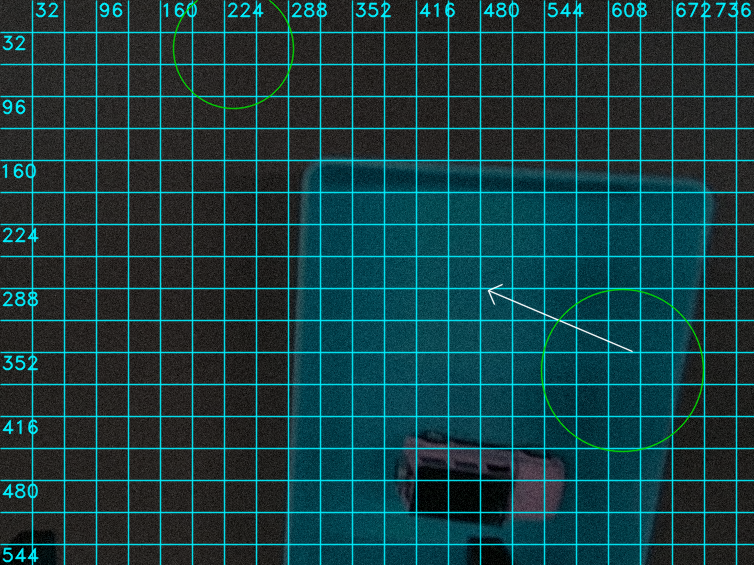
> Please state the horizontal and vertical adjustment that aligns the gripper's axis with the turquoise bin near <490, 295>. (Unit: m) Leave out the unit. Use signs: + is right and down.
[+0.15, -0.02]
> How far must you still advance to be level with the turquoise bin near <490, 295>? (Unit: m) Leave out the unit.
0.37
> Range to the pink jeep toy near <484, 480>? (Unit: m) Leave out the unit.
0.51
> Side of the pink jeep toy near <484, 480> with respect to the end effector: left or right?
right
